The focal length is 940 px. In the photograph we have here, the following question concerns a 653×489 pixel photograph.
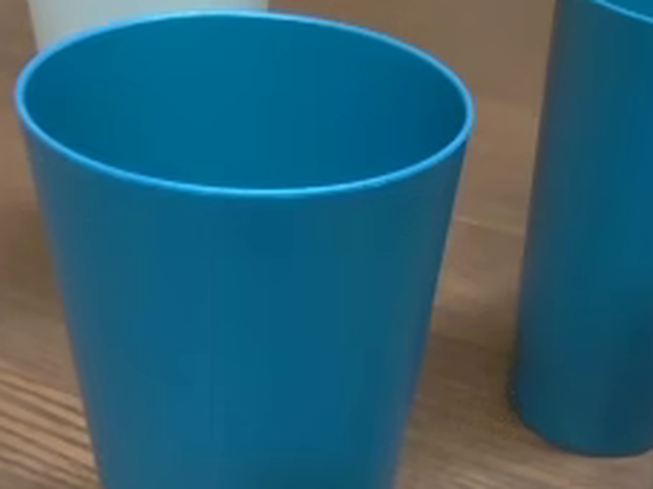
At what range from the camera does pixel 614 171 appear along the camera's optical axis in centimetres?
28.3

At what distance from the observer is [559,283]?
0.316 m

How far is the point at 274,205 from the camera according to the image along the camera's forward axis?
15.8 centimetres

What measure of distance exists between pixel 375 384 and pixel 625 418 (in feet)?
0.560

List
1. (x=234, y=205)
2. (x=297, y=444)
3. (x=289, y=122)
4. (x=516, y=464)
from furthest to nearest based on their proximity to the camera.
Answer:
1. (x=516, y=464)
2. (x=289, y=122)
3. (x=297, y=444)
4. (x=234, y=205)

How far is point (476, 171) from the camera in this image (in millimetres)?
533

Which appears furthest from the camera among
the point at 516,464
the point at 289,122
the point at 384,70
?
the point at 516,464

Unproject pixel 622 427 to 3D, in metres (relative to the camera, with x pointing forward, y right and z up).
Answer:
(0.329, 0.109, -0.067)

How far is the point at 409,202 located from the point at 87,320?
0.067 meters

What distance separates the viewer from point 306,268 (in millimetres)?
167

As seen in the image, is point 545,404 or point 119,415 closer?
point 119,415

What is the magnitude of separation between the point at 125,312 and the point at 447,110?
0.079 metres

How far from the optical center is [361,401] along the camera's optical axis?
7.62 inches

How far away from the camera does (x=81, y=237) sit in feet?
0.570

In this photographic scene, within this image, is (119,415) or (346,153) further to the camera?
(346,153)

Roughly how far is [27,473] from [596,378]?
19.9 cm

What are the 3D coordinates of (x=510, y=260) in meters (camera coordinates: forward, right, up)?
(0.456, 0.092, -0.008)

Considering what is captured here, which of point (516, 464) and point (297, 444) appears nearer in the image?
point (297, 444)

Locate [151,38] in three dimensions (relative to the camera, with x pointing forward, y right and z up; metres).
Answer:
(0.227, -0.040, 0.047)

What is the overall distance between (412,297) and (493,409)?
189 millimetres

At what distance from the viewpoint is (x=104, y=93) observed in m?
0.222

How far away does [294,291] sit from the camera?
0.169 m

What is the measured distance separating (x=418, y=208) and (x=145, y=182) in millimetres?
49
